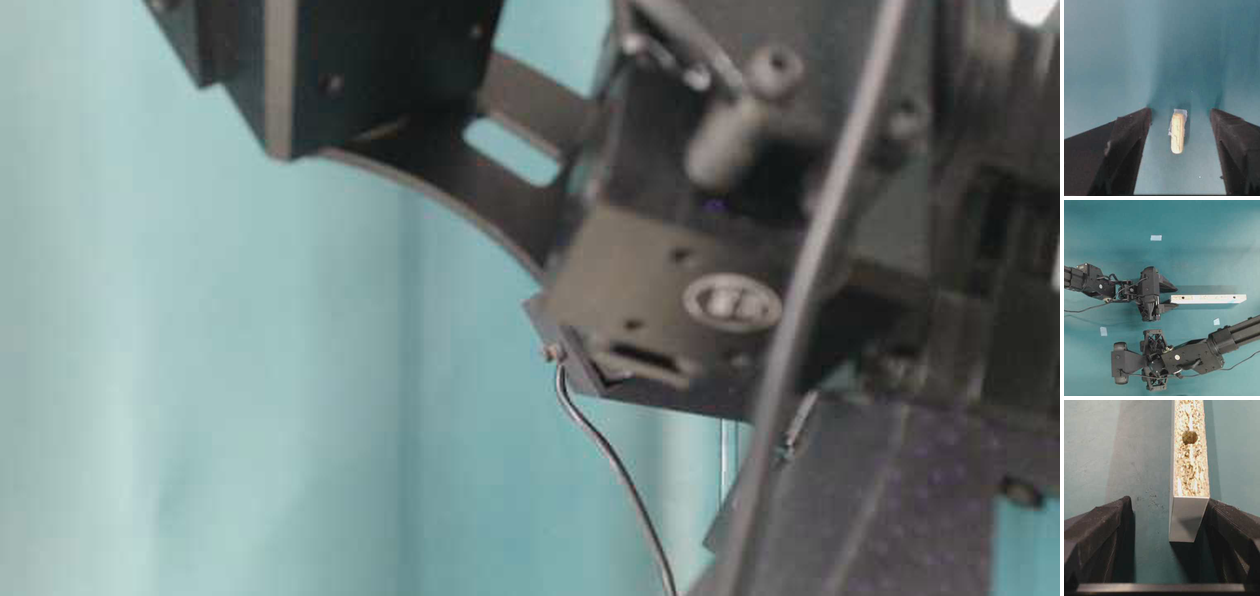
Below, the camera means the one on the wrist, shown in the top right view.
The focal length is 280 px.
the rod at (x=1178, y=132) major axis length: 1.2 inches
the rod at (x=1178, y=132) depth estimate: 7.2 inches
